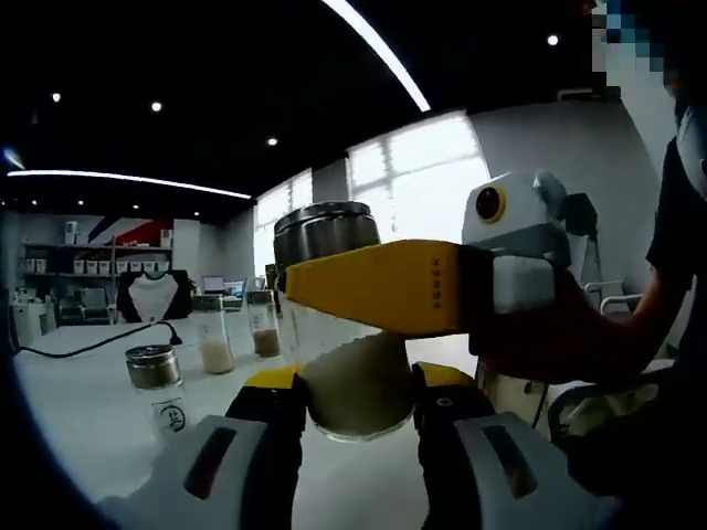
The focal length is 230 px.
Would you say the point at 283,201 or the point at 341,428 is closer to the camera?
the point at 341,428

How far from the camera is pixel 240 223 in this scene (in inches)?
174.20

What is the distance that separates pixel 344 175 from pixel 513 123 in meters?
2.226

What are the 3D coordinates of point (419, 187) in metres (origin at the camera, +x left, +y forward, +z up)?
(-0.645, 2.433, 0.851)

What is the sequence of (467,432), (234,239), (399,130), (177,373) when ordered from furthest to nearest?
(234,239)
(399,130)
(177,373)
(467,432)

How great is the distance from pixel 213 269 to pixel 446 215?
4.856 m

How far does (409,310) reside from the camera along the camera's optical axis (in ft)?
0.183

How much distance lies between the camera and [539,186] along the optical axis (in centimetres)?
11.7

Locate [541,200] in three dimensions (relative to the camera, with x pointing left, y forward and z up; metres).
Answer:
(-0.111, 0.107, 0.039)

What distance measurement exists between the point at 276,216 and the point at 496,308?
412.4 centimetres

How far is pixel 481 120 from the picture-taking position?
194.0 centimetres

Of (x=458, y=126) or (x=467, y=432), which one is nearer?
(x=467, y=432)

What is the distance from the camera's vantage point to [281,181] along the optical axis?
369.4cm

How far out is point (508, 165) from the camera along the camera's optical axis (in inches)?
71.29

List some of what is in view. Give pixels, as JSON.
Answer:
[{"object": "black cable", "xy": [88, 347]}, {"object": "white table", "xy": [77, 409]}]

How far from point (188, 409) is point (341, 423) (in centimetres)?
12.5

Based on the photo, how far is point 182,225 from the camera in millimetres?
3974

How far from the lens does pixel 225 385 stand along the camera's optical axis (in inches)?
9.44
